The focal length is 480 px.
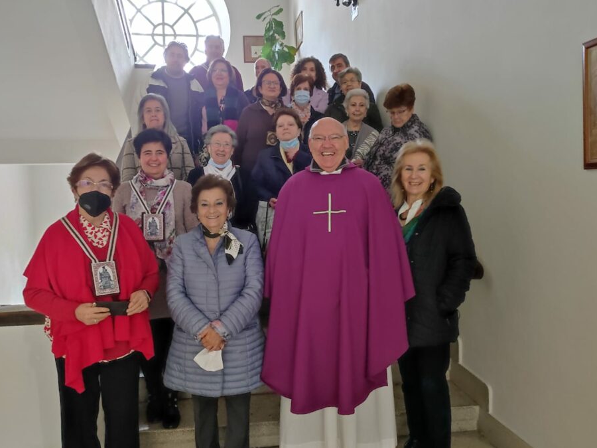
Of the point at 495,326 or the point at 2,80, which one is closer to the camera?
the point at 495,326

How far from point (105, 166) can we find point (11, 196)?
4601 mm

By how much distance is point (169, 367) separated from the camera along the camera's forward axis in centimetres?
199

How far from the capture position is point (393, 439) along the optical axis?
2.23m

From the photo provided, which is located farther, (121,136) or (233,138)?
(121,136)

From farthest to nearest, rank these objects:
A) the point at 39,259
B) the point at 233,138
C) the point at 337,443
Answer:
the point at 233,138 → the point at 337,443 → the point at 39,259

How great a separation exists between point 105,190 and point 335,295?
3.46ft

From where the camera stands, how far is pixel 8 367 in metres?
2.52

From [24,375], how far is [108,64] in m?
2.98

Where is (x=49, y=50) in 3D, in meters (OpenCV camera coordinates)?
(-2.17, -1.51, 4.10)

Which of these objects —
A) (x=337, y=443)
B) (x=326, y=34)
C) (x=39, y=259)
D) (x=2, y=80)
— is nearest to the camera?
(x=39, y=259)

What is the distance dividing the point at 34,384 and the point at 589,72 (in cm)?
298

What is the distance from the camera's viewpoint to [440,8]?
2.91m

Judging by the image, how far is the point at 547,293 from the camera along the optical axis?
6.76 ft

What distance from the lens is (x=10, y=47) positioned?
13.0 feet

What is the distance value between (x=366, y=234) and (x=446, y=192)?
38 cm

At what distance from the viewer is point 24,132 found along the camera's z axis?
4.93 meters

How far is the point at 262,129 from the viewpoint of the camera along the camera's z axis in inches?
127

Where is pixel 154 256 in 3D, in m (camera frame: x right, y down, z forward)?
(-0.63, 0.14, 2.05)

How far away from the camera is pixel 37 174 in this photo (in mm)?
6407

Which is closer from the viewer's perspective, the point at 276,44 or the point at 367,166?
the point at 367,166

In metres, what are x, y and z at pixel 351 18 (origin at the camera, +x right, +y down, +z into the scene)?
(0.54, -2.09, 4.85)

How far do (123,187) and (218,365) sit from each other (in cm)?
106
